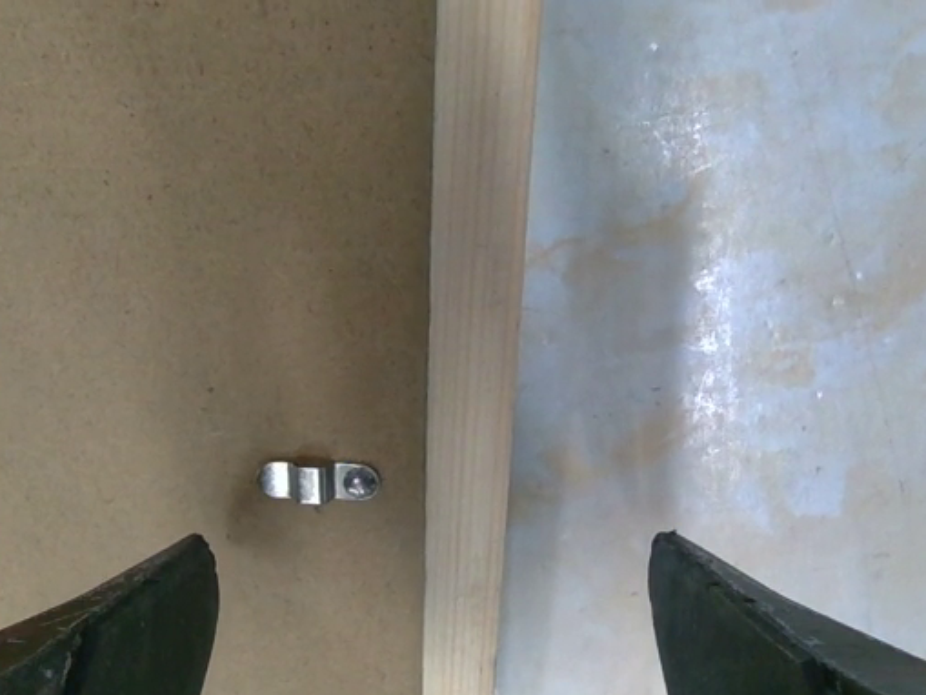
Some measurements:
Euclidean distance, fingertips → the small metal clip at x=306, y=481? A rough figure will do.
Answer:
~3 centimeters
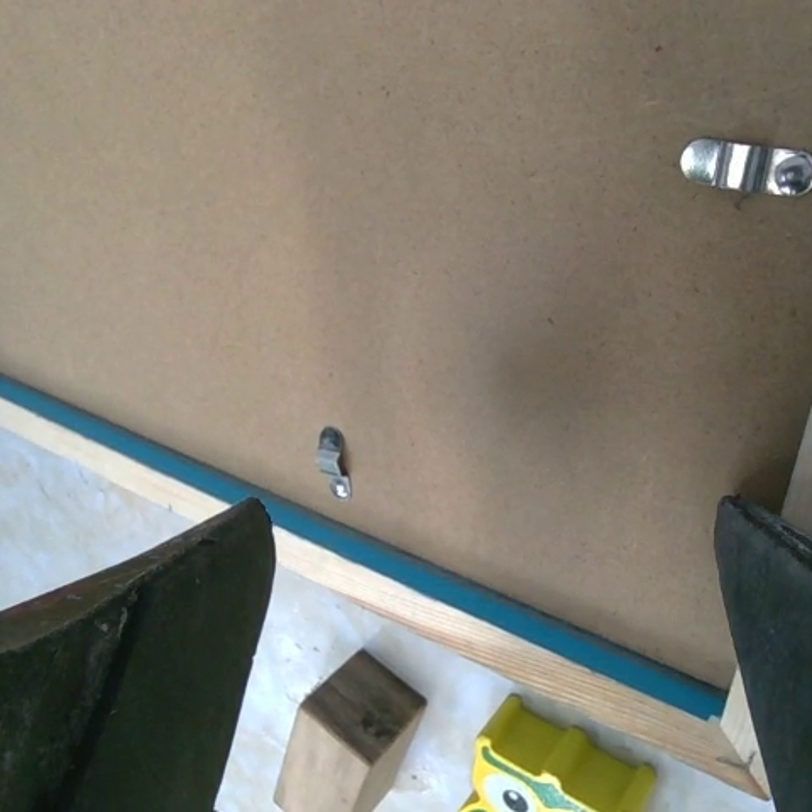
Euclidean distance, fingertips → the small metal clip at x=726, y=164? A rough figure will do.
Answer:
~8 centimeters
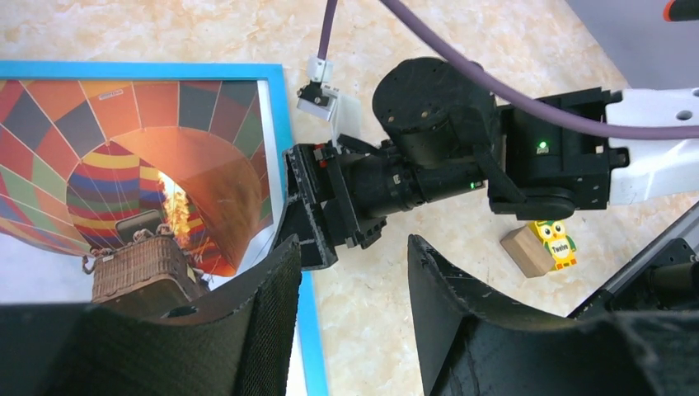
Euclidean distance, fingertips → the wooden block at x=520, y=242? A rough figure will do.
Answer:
~36 centimeters
